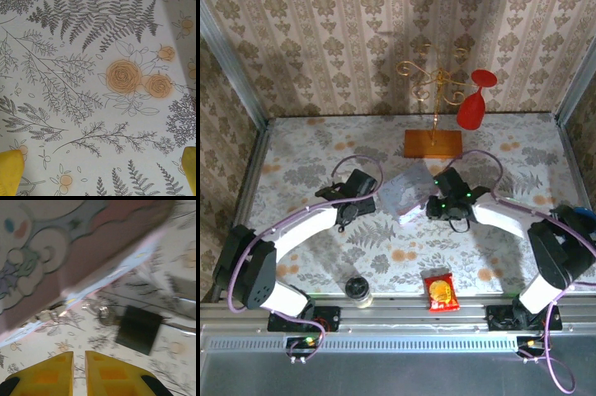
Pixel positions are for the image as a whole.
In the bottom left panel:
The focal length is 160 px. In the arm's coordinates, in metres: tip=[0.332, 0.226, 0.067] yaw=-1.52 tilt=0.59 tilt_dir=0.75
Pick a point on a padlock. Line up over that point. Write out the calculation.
Padlock: at (138, 329)
Where the gripper would land: (101, 338)
Offset right in the picture ~ 0.032 m
Offset up in the picture ~ 0.011 m
Picture right, in the arm's axes = (cos(yaw), sin(yaw)) = (cos(-1.52), sin(-1.52)) = (0.051, -0.999)
Picture up, in the arm's axes = (-sin(yaw), cos(yaw)) = (0.999, 0.051)
Move = offset right * picture right + offset up * picture up = 0.032 * (0.051, -0.999) + 0.011 * (0.999, 0.051) = (0.013, -0.031) m
New position = tip + move = (0.332, 0.226) + (0.013, -0.031) = (0.345, 0.195) m
Length of the move = sqrt(0.013**2 + (-0.031)**2) = 0.034 m
Lined up already (within 0.02 m)? 0.034 >= 0.02, so no
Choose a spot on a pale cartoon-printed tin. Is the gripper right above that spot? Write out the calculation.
Pale cartoon-printed tin: at (27, 261)
Where the gripper would land: (101, 338)
Offset right in the picture ~ -0.016 m
Offset up in the picture ~ 0.053 m
Picture right, in the arm's axes = (cos(yaw), sin(yaw)) = (cos(-1.52), sin(-1.52)) = (0.051, -0.999)
Picture up, in the arm's axes = (-sin(yaw), cos(yaw)) = (0.999, 0.051)
Move = offset right * picture right + offset up * picture up = -0.016 * (0.051, -0.999) + 0.053 * (0.999, 0.051) = (0.052, 0.019) m
New position = tip + move = (0.332, 0.226) + (0.052, 0.019) = (0.384, 0.245) m
Length of the move = sqrt(0.052**2 + 0.019**2) = 0.055 m
Lined up (within 0.02 m)? 0.055 >= 0.02, so no
